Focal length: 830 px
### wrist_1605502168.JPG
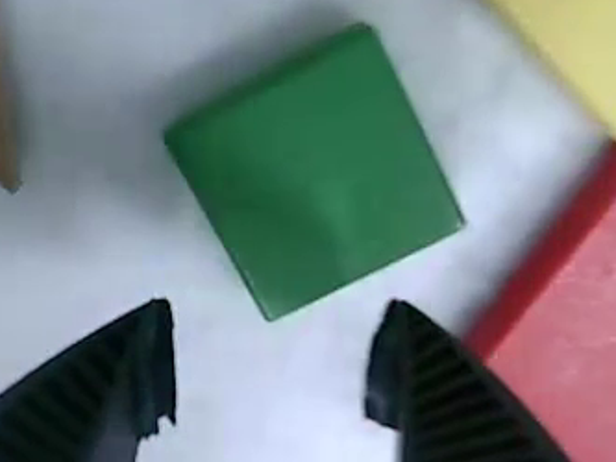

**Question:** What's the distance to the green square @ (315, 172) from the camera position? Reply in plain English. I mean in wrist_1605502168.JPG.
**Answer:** The green square @ (315, 172) sits about 129 millimetres away.

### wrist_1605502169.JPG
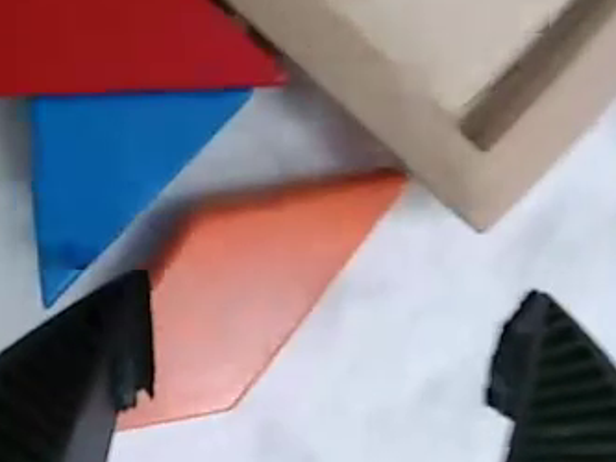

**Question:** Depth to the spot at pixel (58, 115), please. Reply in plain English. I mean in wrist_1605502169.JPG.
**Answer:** About 121 millimetres from the camera.

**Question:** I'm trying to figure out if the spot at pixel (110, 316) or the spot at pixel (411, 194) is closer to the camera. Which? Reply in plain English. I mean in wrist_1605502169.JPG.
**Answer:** It looks like the spot at pixel (110, 316) is nearer.

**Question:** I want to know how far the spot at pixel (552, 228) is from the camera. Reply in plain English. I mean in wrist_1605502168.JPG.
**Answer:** Approximately 145 millimetres.

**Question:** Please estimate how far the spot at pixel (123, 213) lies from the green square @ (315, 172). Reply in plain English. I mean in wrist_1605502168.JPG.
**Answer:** They're about 32 millimetres apart.

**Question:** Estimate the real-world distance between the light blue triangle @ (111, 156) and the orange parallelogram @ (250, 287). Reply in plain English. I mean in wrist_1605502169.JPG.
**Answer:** roughly 33 millimetres

